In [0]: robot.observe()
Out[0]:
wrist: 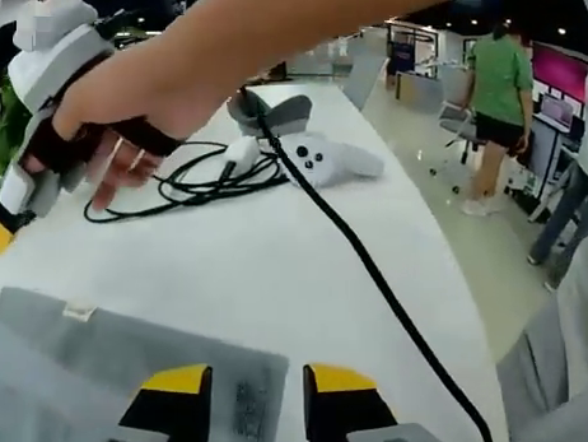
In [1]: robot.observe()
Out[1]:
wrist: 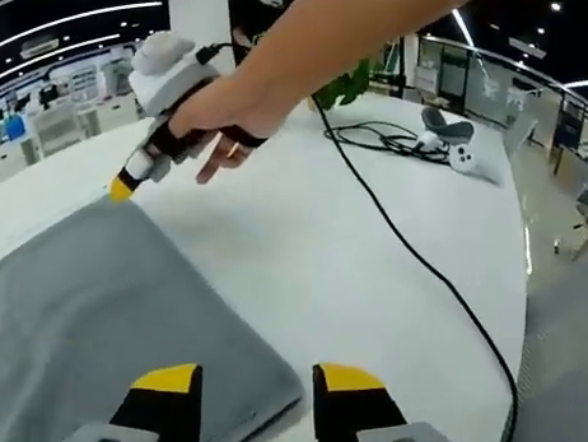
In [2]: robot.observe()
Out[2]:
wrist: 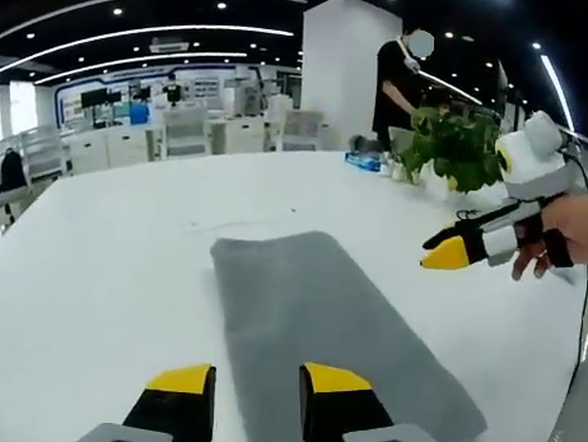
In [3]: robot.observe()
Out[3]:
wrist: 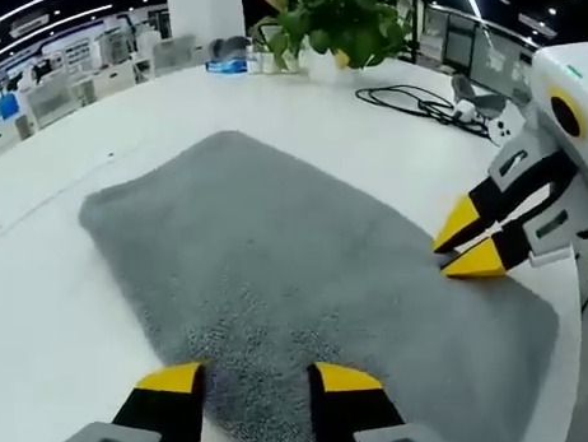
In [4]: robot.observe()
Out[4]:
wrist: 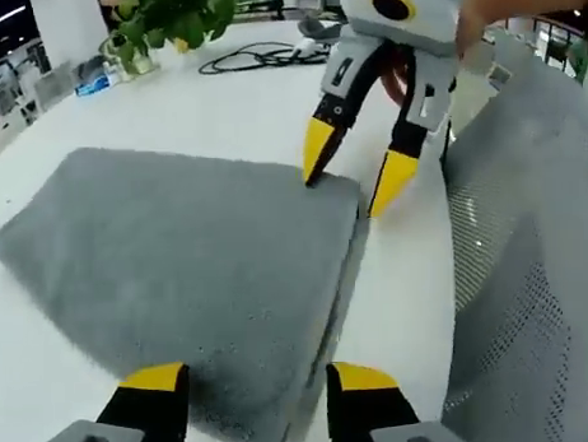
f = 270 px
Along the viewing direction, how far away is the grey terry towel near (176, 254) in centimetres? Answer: 18
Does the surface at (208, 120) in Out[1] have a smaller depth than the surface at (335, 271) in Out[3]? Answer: No.
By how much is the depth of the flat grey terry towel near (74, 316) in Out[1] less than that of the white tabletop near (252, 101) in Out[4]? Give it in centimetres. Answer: 20
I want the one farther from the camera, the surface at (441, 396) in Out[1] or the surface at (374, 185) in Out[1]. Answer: surface at (374, 185) in Out[1]
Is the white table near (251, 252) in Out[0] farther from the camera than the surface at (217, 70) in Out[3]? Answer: No.
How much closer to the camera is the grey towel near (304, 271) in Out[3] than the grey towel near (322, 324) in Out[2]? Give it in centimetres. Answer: 12
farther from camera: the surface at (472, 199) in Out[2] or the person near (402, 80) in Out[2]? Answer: person near (402, 80) in Out[2]
